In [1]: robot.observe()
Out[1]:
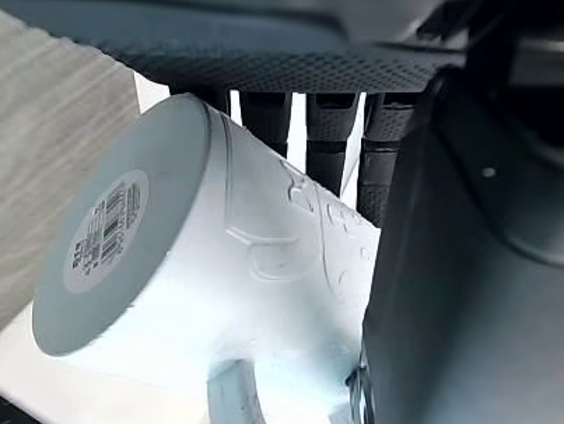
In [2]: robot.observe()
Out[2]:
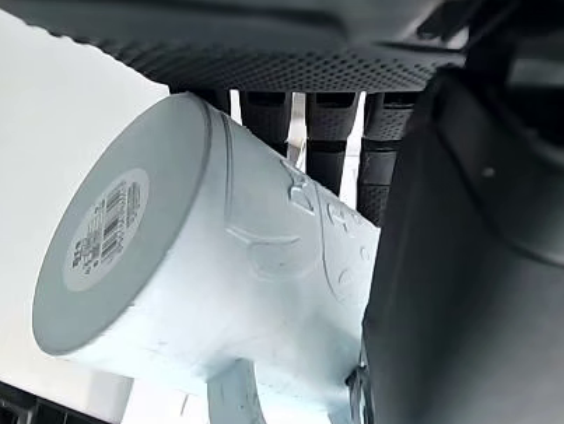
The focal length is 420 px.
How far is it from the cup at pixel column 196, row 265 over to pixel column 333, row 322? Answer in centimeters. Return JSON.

{"estimate_cm": 3.7}

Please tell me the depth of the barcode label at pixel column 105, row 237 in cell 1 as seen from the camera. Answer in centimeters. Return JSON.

{"estimate_cm": 9.3}

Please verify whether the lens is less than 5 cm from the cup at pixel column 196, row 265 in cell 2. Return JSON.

{"estimate": false}

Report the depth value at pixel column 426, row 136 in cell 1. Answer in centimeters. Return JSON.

{"estimate_cm": 5.3}

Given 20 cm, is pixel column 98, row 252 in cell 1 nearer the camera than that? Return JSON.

{"estimate": true}

